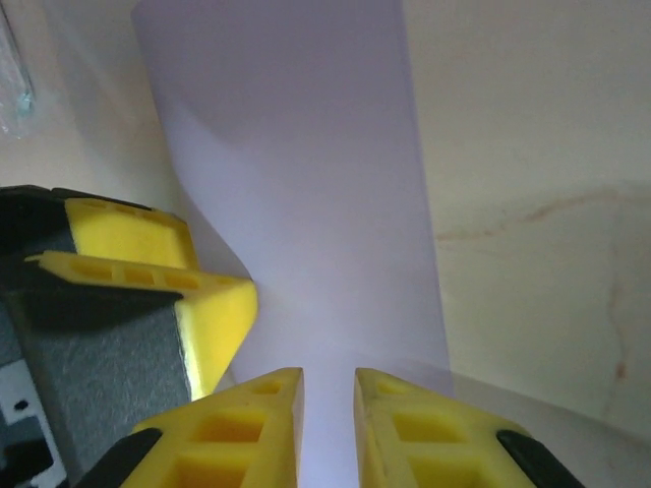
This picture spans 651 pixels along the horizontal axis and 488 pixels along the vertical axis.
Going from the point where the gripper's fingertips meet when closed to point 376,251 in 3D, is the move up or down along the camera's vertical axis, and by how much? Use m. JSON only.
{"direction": "up", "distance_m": 0.032}

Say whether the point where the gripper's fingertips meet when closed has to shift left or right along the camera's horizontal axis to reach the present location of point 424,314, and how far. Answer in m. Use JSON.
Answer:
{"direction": "right", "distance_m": 0.025}

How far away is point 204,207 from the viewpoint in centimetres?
16.8

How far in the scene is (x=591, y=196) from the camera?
71 mm

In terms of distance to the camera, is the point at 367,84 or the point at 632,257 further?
the point at 367,84

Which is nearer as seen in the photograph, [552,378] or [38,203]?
[552,378]

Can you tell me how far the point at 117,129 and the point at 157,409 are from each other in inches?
6.11

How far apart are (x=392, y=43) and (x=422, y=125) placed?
19 millimetres

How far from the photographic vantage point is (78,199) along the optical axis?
16.1 cm

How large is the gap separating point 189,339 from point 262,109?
0.072m

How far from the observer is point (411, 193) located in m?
0.097

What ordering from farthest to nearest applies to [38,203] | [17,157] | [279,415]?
1. [17,157]
2. [38,203]
3. [279,415]

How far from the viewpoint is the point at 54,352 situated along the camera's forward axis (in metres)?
0.092

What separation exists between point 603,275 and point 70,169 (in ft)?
1.054

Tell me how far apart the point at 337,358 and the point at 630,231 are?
94 mm

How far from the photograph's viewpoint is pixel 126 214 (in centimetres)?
16.5

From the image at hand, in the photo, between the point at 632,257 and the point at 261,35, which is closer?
the point at 632,257

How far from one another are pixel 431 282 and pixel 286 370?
4.2 cm

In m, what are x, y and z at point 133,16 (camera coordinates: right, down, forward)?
(-0.077, -0.092, 0.160)

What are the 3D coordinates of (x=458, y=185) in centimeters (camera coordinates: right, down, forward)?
(3.0, -1.3, 8.8)

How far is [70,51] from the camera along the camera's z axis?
0.708ft

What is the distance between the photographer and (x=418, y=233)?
9.9 centimetres

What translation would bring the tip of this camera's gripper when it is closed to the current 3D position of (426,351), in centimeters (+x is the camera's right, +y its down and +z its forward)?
(2.7, -0.4, 1.5)

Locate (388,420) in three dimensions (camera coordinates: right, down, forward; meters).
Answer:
(0.011, 0.030, 0.067)

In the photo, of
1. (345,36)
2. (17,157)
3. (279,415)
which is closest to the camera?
(279,415)

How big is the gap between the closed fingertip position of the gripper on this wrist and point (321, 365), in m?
0.053

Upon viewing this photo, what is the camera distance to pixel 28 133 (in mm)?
336
